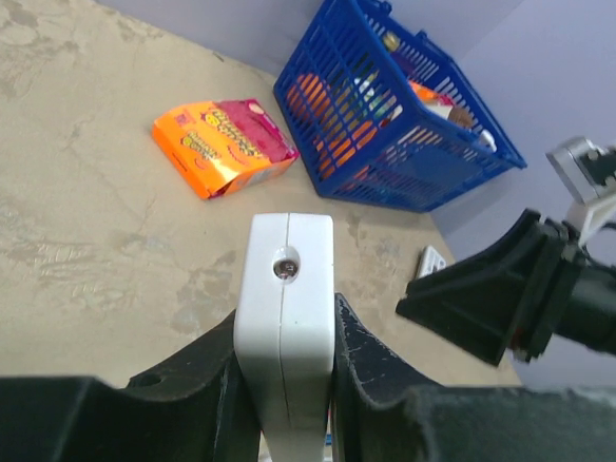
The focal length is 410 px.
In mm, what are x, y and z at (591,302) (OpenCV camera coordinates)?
(185, 47, 260)

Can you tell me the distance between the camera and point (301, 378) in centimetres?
8.5

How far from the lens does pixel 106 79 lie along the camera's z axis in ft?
1.513

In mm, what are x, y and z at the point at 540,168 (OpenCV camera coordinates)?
(434, -117, 748)

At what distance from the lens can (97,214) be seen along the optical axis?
1.196 feet

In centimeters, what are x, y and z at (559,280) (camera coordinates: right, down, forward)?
(16.1, 3.1, 25.5)

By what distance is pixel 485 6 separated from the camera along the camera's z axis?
76.7 cm

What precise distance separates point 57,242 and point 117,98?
0.656 ft

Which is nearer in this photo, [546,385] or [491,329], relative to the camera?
[491,329]

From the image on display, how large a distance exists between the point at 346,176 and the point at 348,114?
8.9 cm

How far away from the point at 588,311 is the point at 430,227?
57.3cm

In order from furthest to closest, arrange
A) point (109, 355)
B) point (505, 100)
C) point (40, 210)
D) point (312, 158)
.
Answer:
point (505, 100) → point (312, 158) → point (40, 210) → point (109, 355)

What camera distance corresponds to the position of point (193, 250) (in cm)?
41.2

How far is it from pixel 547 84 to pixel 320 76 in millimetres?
453

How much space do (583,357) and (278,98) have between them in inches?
26.86

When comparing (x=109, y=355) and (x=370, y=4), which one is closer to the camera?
(x=109, y=355)

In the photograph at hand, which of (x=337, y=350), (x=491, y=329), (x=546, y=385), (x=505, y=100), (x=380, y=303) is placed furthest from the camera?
(x=505, y=100)

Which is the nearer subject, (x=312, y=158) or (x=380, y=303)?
(x=380, y=303)

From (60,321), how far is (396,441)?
0.323 metres

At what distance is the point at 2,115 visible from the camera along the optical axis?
1.173 feet

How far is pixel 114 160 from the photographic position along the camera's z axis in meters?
0.407

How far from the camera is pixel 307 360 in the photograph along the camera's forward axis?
0.259 ft

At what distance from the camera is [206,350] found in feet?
0.291
